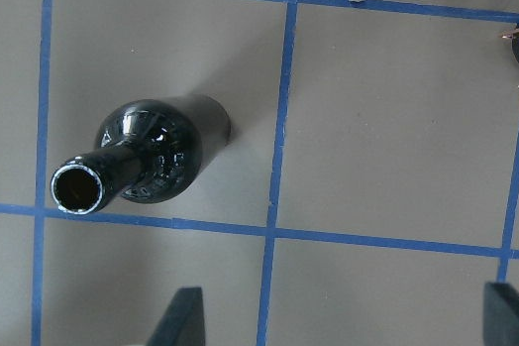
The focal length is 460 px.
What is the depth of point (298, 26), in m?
0.453
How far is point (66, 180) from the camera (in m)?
0.217
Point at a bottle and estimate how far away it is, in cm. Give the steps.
Position in the image: (153, 144)
Opposite edges: (131, 102), (148, 202)
Size in pixels = √((148 − 131)² + (202 − 102)²) = 101 px
Actual size ≈ 6.8 cm
Distance from the camera = focal length × actual size / size in pixels = 460 × 6.8 / 101 = 31.0 cm
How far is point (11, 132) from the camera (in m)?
0.465
